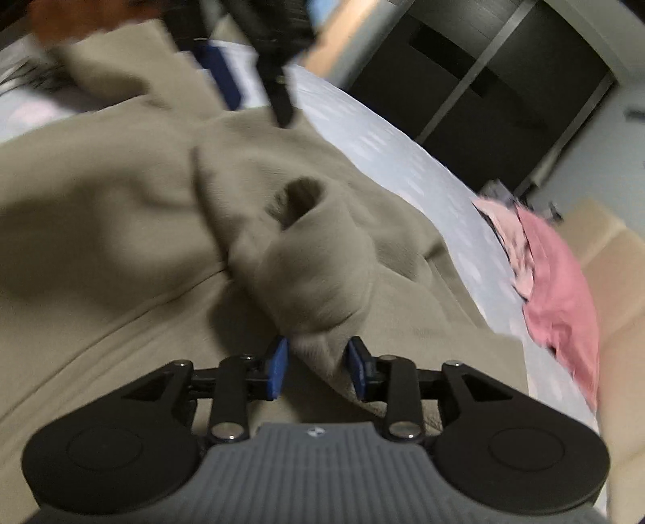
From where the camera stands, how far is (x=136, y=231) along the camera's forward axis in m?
0.180

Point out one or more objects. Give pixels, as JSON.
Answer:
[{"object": "sleeve", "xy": [306, 258]}]

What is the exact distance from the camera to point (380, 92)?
6.716ft

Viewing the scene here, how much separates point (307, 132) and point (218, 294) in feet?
0.794

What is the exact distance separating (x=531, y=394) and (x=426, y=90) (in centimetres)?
225.5

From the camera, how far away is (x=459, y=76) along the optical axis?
175.5 centimetres

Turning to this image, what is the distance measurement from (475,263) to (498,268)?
0.168m

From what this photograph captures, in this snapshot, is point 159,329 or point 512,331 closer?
point 159,329

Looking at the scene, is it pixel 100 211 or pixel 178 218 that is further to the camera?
pixel 178 218

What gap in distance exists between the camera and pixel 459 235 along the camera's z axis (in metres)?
0.690

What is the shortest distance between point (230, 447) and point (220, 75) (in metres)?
0.212

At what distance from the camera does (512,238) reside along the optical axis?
0.957 metres

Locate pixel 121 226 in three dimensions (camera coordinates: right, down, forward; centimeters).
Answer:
(-13.7, -3.1, 17.4)

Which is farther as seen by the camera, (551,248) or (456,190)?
(456,190)

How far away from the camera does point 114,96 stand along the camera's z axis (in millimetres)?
260

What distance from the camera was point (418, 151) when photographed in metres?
1.209

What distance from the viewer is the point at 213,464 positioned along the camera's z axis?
1.76 inches

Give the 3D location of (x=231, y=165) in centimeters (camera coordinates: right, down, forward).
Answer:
(-7.8, -9.3, 24.7)
